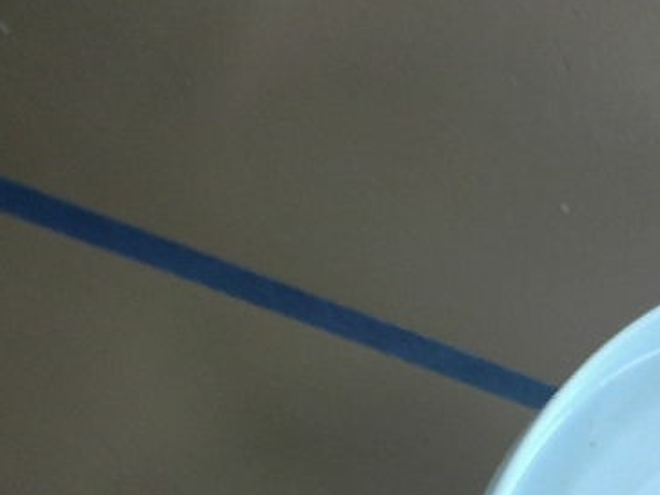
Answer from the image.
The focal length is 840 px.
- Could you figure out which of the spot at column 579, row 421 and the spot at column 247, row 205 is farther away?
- The spot at column 247, row 205.
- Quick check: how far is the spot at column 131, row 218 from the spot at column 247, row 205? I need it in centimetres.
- Roughly 3.5cm.
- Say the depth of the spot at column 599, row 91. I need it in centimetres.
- Roughly 28.5cm.
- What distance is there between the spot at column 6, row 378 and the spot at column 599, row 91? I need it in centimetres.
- Roughly 21.0cm.
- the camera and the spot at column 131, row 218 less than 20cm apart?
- No.
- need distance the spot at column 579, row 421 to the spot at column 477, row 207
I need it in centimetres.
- Roughly 11.1cm.
